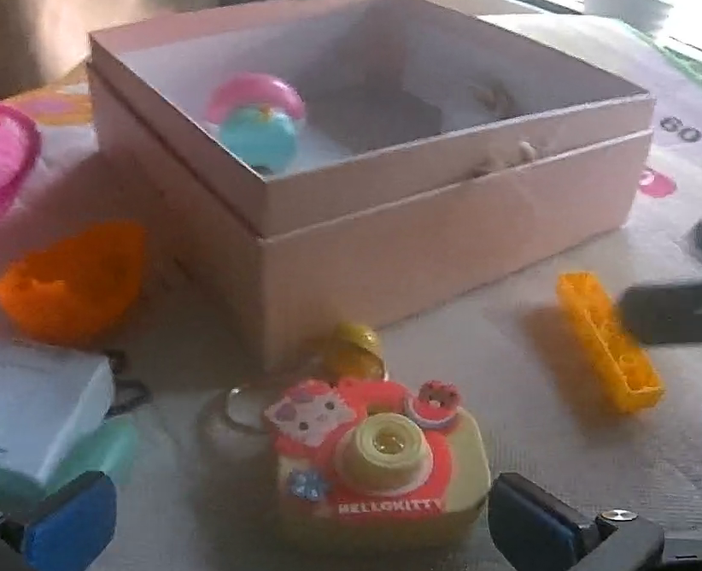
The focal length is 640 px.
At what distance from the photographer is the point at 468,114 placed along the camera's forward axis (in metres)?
0.347

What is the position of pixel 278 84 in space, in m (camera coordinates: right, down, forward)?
(-0.035, -0.102, 0.310)

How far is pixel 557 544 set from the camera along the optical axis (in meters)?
0.104

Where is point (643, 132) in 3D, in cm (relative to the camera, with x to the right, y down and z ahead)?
(12.9, -6.8, 25.4)

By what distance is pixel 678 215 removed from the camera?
308 mm

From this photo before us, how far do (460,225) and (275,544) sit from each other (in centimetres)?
11.5

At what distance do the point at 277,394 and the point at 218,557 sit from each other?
5.9 cm

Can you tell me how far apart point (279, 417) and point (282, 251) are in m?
0.044

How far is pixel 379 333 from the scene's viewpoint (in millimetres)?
220

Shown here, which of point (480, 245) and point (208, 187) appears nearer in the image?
point (208, 187)

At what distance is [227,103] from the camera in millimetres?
301

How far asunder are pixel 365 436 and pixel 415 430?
0.013 m

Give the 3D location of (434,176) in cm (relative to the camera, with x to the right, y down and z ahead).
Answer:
(2.5, -3.3, 19.1)

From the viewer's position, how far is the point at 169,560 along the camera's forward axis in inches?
5.81

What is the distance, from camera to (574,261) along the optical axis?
26.3cm

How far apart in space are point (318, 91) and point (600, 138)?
0.179 meters

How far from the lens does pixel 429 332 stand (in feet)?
0.731

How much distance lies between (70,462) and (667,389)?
19.7 centimetres

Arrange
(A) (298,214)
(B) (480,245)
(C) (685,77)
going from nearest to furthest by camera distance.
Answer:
(A) (298,214)
(B) (480,245)
(C) (685,77)

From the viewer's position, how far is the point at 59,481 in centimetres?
14.9

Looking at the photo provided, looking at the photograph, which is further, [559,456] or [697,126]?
[697,126]

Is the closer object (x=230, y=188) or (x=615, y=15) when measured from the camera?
(x=230, y=188)

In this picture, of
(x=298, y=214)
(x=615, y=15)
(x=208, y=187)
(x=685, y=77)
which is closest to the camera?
(x=298, y=214)
